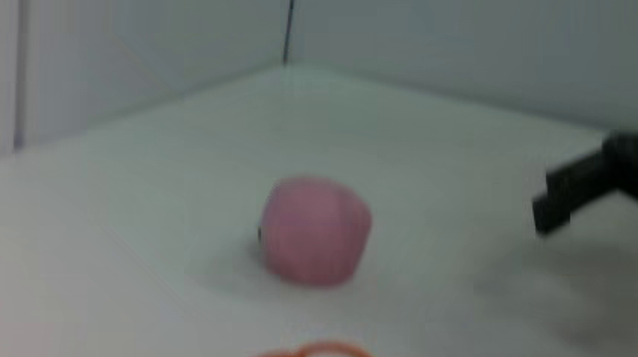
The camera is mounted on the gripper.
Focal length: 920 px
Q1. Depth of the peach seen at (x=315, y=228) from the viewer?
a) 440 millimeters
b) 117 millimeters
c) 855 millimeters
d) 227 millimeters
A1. a) 440 millimeters

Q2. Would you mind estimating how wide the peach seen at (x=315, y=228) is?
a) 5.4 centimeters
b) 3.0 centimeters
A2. a) 5.4 centimeters

